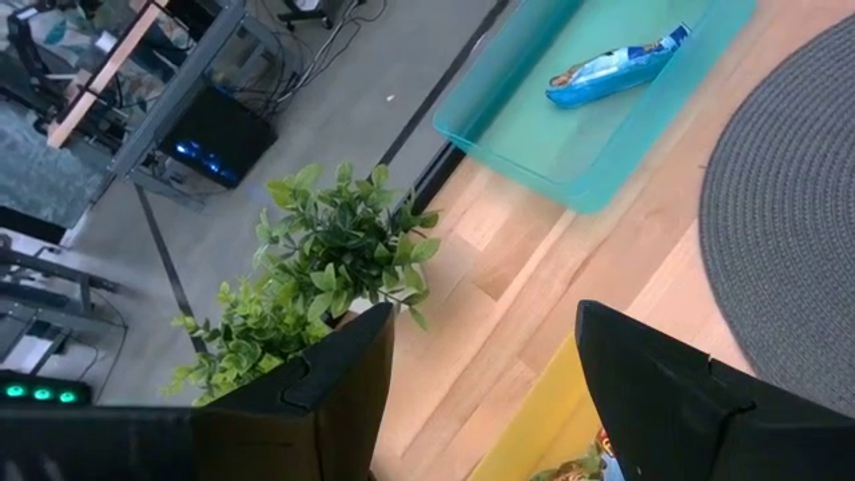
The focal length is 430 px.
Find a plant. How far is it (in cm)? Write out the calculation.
Pixel: (339, 254)
Endpoints: (259, 239), (436, 247)
Span in pixels = √((436 − 259)² + (247 − 239)²) = 177 px
Physical span ≈ 14.6 cm
Depth = focal length × physical span ÷ span in pixels = 430 × 14.6 ÷ 177 = 35.5 cm
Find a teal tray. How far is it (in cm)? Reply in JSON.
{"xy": [571, 152], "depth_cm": 41.2}
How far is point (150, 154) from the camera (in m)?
2.813
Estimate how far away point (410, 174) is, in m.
1.936
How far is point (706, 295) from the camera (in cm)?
29.8
